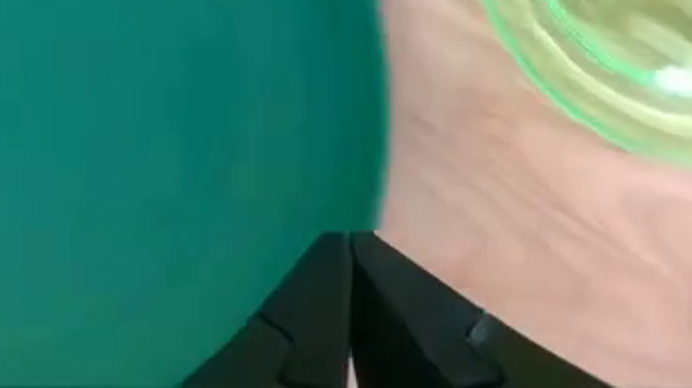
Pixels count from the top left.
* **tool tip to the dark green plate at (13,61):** 129 mm
